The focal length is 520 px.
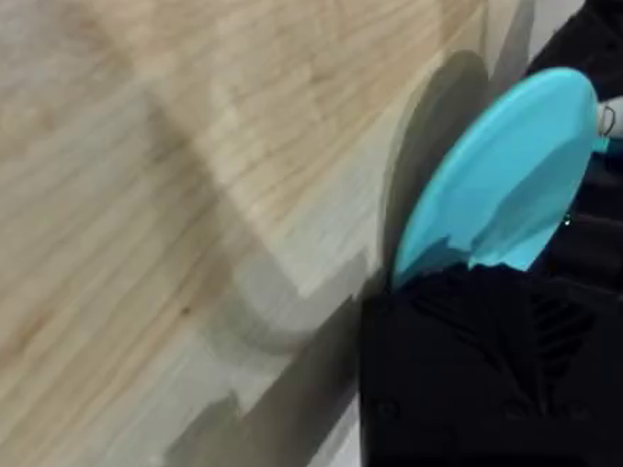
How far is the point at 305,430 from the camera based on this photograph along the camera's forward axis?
153 millimetres

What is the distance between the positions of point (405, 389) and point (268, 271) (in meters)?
0.047

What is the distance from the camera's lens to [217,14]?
0.088m

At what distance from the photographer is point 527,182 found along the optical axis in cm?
19.0

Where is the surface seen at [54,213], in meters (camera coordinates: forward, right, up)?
(0.073, -0.035, 0.003)

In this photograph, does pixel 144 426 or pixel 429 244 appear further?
pixel 429 244

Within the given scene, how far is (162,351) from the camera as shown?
0.096m

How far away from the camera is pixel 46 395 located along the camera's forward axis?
78 millimetres

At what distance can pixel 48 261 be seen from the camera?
0.074m

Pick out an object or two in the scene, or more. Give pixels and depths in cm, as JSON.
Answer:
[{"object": "turquoise plate", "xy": [501, 182], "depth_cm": 18.4}, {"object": "table", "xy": [111, 189], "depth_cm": 7.9}]

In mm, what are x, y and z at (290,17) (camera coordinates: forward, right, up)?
(103, -4, 42)

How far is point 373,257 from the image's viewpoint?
0.154 meters

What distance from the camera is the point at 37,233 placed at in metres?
0.072

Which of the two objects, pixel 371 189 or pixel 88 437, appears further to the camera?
pixel 371 189

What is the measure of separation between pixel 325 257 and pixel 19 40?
8.8 cm

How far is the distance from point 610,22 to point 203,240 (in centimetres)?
20.1

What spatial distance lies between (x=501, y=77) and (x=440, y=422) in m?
0.174

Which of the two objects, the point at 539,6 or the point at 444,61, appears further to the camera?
the point at 539,6
